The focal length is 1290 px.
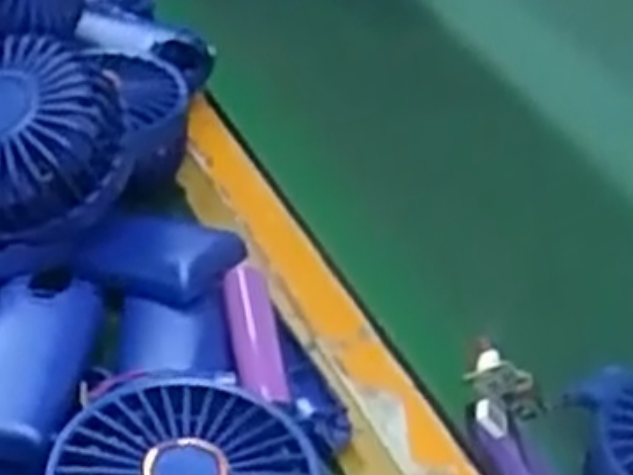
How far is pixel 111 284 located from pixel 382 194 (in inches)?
23.08

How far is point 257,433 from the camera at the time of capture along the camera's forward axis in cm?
42.5

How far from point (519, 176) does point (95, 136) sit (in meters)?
0.59

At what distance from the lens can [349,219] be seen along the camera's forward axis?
1.11 metres

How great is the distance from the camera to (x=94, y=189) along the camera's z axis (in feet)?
1.68

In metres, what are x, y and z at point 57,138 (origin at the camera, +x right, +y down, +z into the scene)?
(-0.103, -0.039, 0.510)

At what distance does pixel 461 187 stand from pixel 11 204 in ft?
1.99

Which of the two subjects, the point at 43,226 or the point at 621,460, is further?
the point at 43,226

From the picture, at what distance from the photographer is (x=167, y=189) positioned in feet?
2.00

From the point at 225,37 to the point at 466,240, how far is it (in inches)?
11.81

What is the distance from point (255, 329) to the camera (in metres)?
0.52

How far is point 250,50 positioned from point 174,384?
538mm

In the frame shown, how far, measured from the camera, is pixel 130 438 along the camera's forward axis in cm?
42.3

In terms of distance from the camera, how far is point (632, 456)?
454 millimetres

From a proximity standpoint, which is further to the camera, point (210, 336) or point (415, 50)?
point (415, 50)

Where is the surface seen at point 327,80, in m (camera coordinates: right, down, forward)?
(0.009, -0.119, 0.982)

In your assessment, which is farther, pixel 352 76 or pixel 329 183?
pixel 329 183

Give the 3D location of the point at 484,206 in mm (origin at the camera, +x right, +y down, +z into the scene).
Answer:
(140, -25, 1079)

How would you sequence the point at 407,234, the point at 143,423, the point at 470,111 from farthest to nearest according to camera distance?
the point at 407,234, the point at 470,111, the point at 143,423

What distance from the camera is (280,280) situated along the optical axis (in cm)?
55.8

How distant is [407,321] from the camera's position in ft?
3.79

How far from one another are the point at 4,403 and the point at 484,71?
23.73 inches

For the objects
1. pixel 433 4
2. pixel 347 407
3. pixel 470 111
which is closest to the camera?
pixel 347 407
